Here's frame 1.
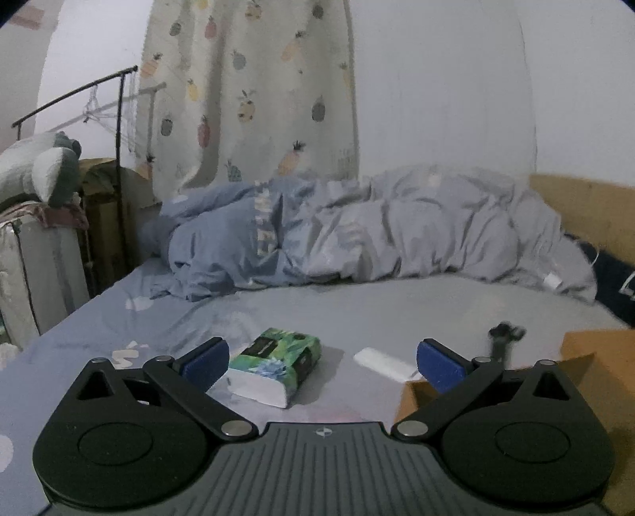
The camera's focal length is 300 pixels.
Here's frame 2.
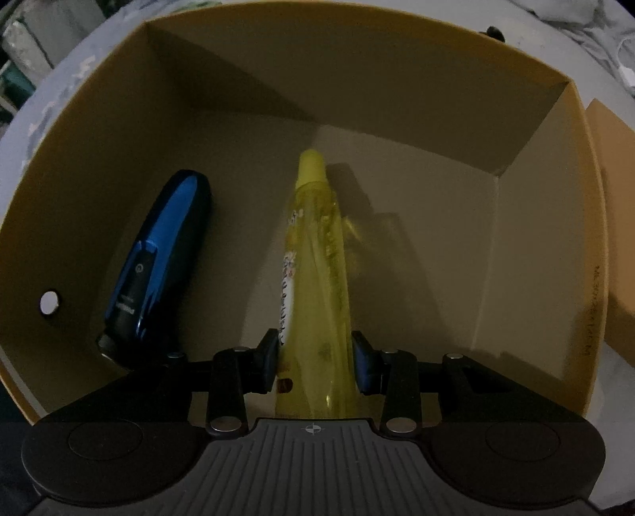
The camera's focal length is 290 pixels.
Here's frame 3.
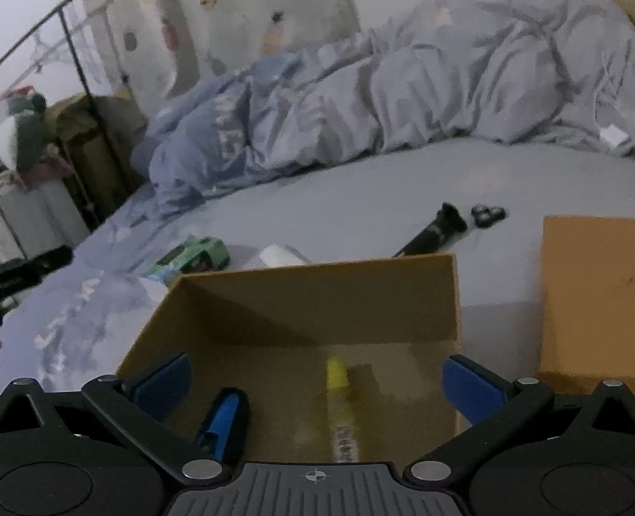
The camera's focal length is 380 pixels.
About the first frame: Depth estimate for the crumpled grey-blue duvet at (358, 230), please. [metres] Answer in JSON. {"estimate_m": 0.800}
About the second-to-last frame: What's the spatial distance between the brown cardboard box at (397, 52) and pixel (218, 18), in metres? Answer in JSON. {"estimate_m": 0.112}
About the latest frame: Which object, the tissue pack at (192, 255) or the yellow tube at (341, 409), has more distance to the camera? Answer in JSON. {"estimate": "tissue pack"}
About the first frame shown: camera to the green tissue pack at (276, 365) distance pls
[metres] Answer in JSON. {"estimate_m": 0.371}
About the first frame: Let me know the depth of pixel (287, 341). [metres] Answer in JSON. {"estimate_m": 0.430}
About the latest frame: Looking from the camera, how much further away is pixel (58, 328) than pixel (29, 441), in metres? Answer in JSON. {"estimate_m": 0.553}
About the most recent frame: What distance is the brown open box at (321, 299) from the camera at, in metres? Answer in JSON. {"estimate_m": 0.365}
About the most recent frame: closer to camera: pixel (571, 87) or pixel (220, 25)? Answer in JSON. {"estimate": "pixel (571, 87)"}
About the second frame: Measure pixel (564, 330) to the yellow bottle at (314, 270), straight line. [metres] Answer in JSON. {"estimate_m": 0.105}
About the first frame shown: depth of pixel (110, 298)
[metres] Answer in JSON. {"estimate_m": 0.660}
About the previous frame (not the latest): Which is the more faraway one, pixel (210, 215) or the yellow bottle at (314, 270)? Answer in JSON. {"estimate": "pixel (210, 215)"}
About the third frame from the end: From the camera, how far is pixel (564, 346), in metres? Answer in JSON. {"estimate_m": 0.419}
